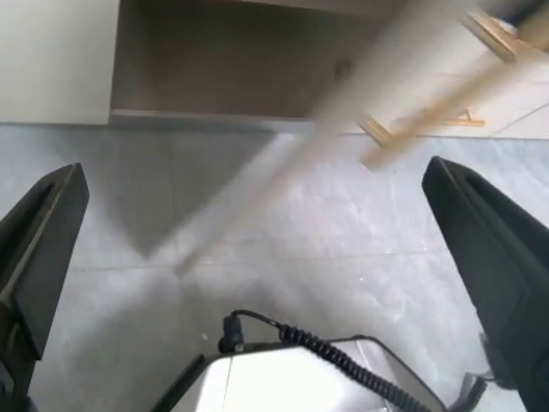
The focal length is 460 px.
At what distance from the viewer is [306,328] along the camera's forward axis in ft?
2.724

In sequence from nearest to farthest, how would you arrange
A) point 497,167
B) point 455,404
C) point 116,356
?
point 116,356 → point 455,404 → point 497,167

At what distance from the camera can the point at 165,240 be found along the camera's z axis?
2.557 ft

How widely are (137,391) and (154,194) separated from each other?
322 mm

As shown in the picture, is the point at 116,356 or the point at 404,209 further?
the point at 404,209

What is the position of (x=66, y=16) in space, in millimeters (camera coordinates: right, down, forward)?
(-212, -195, 448)

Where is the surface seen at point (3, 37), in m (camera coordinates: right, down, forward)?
(-0.289, -0.181, 0.460)

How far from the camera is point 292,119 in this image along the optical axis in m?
0.782

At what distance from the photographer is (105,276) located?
2.376ft

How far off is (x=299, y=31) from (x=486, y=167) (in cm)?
55.5

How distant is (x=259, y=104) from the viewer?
773 mm

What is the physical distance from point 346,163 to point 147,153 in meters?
0.404

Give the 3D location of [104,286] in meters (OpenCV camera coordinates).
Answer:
(-0.273, 0.129, 0.719)

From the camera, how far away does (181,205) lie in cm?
80.8

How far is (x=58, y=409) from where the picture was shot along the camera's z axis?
0.643m

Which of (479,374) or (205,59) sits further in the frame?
(479,374)

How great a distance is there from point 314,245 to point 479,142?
50.9 centimetres

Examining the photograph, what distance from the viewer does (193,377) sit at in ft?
1.733

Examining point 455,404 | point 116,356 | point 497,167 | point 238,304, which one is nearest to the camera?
point 116,356

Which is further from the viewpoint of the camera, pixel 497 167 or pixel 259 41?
pixel 497 167

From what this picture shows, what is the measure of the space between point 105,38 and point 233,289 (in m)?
0.465

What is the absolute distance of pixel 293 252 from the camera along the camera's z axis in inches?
34.00

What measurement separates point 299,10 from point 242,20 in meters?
0.119
